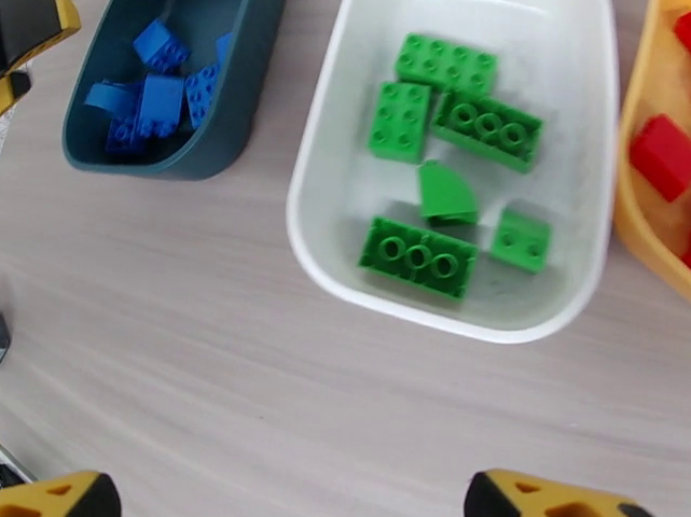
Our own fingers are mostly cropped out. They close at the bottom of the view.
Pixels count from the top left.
Query: Approach-axis distance from fingertips to the small blue studded plastic brick at (157, 46), please. I need it in centimeters. Digits only.
Result: 32.6
Query: Along the tool's pointing axis, how far past the tip is the yellow tub at (658, 218), in centimeters? Digits only.
Result: 14.3
Query: How far do I shift left or right to line up with the yellow tub at (658, 218), in centimeters? Digits only. Positive means right.
Result: +21.7
Query: What's the hand-relative offset to the white tub at (525, 3), in centimeters? Digits only. Use signs: + is right and up and forward.
Result: +15.7, +14.6, +24.8
Query: What is the up/down distance the TCP must travel in the tool frame to align with the yellow tub at (658, 218), in centimeters? Digits only. Use signs: + is up.
Result: +2.2
Query: Looking at this frame, should the TCP go left to align with the small blue studded plastic brick at (157, 46)?
Result: Yes.
